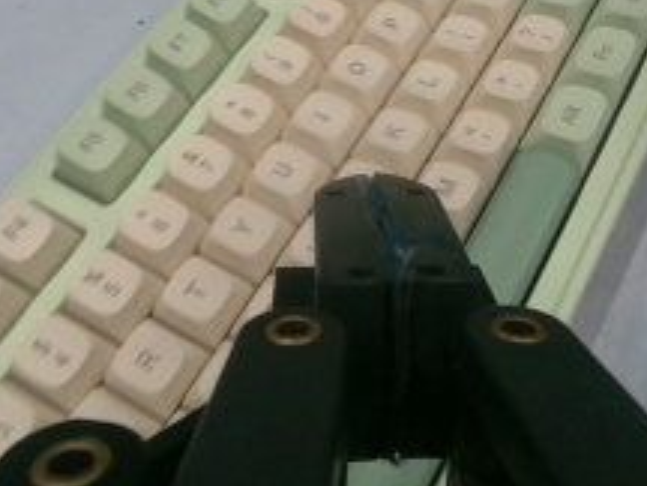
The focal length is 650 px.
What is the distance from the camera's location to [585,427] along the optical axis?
0.062 meters

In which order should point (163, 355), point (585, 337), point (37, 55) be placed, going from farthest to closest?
1. point (37, 55)
2. point (585, 337)
3. point (163, 355)

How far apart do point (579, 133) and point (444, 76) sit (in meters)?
0.038

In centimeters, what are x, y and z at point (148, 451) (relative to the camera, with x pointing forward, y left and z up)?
(6.6, 1.8, -2.1)

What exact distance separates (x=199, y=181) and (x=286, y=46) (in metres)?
0.047

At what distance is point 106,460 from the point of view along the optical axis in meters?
0.063

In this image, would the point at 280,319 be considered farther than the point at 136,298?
No

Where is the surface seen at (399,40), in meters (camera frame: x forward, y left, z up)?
(0.184, -0.021, 0.056)

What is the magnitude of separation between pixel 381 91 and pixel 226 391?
12.7 cm

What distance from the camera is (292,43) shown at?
0.181m

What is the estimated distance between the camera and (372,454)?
0.293 feet

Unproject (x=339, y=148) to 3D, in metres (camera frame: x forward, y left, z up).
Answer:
(0.170, -0.004, 0.024)

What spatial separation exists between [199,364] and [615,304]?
0.357 ft

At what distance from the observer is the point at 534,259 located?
152 millimetres

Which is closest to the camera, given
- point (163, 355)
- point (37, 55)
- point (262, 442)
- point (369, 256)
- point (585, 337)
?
point (262, 442)

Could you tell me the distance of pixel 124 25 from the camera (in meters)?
0.246

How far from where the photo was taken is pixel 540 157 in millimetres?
162

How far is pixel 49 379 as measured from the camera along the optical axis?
0.140 m

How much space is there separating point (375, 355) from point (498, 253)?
7.2 cm

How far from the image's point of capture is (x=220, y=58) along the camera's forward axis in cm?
18.4

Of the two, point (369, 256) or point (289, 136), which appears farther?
point (289, 136)

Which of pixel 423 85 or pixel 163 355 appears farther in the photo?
pixel 423 85

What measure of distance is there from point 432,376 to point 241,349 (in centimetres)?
2.8
